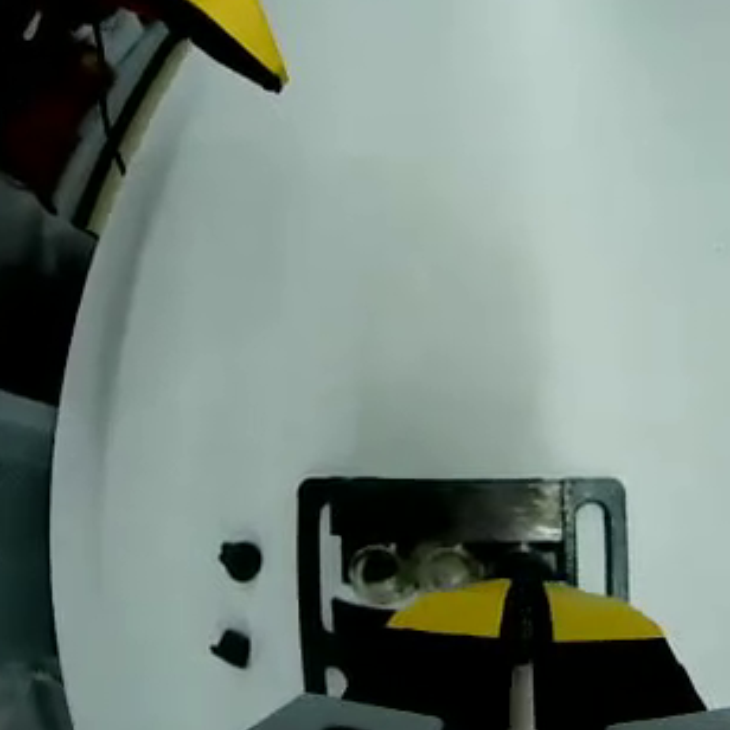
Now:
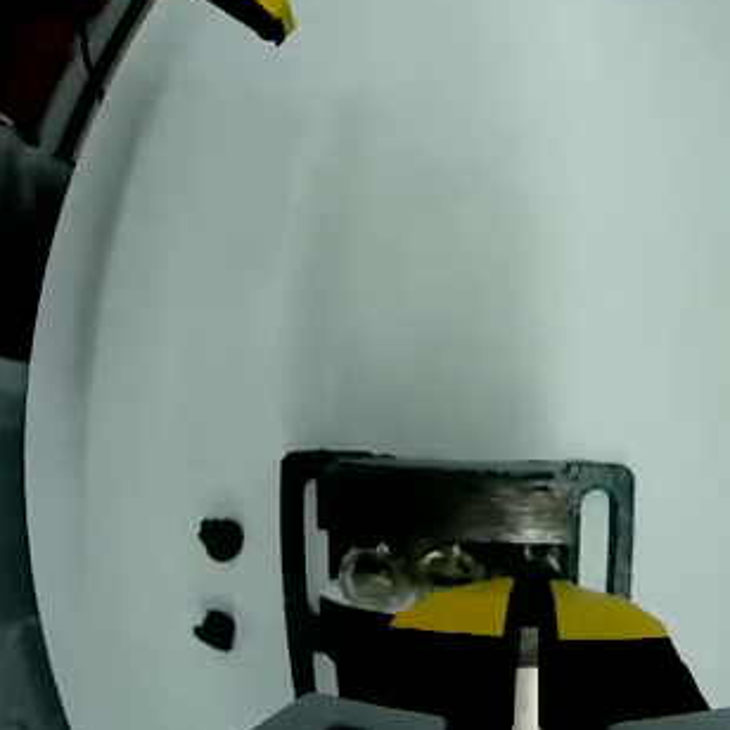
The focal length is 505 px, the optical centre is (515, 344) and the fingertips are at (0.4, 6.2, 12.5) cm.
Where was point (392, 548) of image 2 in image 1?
[400, 549]
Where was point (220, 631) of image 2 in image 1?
[235, 649]
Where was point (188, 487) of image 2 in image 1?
[208, 515]
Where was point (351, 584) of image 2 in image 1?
[358, 581]
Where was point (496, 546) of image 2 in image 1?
[496, 544]
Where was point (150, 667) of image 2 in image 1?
[168, 689]
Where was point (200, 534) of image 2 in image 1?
[220, 556]
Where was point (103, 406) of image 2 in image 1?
[125, 444]
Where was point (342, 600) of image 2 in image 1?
[352, 599]
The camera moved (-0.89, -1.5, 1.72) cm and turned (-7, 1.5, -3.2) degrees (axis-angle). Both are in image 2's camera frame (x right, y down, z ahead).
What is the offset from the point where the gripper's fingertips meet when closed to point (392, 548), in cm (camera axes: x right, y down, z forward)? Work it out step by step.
Match in image 1: (400, 549)
Lens distortion: large, but it has little effect on this depth
Corrected for the turn = (400, 549) rotated by (7, -1.5, 3.2) degrees = (382, 475)
Disparity in y = 475 - 548 = -73 px
Pixels from centre = 475 - 344 = 131 px
Depth = (focal length × move down - pixels from centre × move ahead) / disparity = (505 × (-1.5) - 131 × 1.72) / (-73) = (-757.5 - 225.32) / (-73) = -982.82 / (-73) = 13.5 cm
Right of the camera ≈ -3.6 cm
Down from the camera ≈ 5.9 cm
Offset = (right, down, depth) - fingertips = (-3.6, 5.9, 13.5) - (0.4, 6.2, 12.5) = (-4.0, -0.3, 1.0) cm
If I closed now, would that point be between the fingertips? maybe
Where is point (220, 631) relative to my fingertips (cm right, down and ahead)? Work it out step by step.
Match in image 1: (235, 649)
Lens distortion: large, but it has little effect on this depth
Corrected for the turn = (235, 649) rotated by (7, -1.5, 3.2) degrees = (221, 559)
Disparity in y = 559 - 631 = -72 px
Pixels from centre = 559 - 344 = 215 px
Depth = (focal length × move down - pixels from centre × move ahead) / disparity = (505 × (-1.5) - 215 × 1.72) / (-72) = (-757.5 - 369.8) / (-72) = -1127.3 / (-72) = 15.7 cm
Right of the camera ≈ -12.2 cm
Down from the camera ≈ 11.8 cm
Offset = (right, down, depth) - fingertips = (-12.2, 11.8, 15.7) - (0.4, 6.2, 12.5) = (-12.6, 5.6, 3.2) cm
If I closed now, would that point be between the fingertips? no
